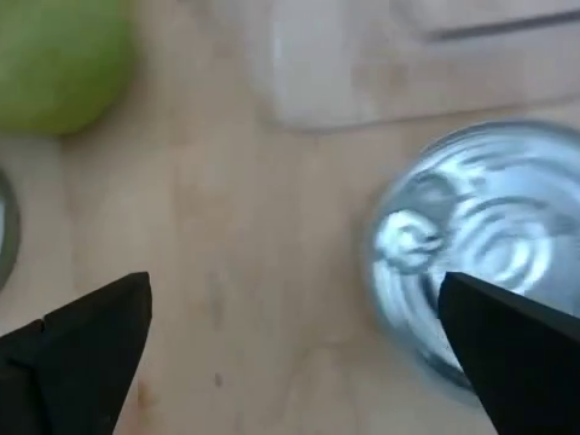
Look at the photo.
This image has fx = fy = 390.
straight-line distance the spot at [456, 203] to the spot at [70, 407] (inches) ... 4.6
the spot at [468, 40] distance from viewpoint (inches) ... 6.6
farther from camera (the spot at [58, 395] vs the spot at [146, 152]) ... spot at [146, 152]
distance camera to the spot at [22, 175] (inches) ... 6.6
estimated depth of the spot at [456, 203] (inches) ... 5.0
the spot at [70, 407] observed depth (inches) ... 2.6
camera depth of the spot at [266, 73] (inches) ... 6.7
